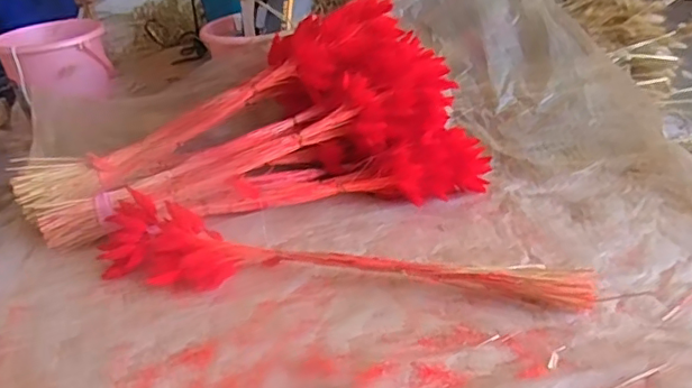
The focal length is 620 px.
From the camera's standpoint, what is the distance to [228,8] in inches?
46.69

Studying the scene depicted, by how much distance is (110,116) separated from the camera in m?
1.01

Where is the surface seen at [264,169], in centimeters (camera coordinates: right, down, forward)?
(-12.3, -3.7, 94.1)

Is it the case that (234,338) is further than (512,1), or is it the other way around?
(512,1)

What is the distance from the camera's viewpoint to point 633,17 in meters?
1.04

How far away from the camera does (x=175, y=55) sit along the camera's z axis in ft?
4.42

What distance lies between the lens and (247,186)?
0.88m

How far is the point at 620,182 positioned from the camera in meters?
0.85

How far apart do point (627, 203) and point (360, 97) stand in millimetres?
374

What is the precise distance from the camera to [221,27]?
1.18 m

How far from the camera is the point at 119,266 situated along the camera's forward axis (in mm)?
769

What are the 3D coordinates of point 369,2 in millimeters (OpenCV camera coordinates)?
(31, -256, 829)

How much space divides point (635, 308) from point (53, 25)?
1.13 meters

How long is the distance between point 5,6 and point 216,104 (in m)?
0.95

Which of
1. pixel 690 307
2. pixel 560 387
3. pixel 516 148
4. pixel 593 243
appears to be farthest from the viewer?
pixel 516 148

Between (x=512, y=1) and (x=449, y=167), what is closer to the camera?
(x=449, y=167)

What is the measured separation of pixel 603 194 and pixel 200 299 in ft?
1.77

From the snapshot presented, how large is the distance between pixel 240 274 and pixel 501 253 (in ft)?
1.05

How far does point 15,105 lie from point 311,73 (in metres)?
0.68

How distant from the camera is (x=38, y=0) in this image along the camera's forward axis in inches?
61.75

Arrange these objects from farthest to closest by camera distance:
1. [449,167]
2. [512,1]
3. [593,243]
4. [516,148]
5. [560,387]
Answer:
1. [512,1]
2. [516,148]
3. [449,167]
4. [593,243]
5. [560,387]

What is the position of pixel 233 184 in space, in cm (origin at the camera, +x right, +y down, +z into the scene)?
(-15.8, -1.3, 87.1)

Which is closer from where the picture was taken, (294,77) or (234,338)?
(234,338)
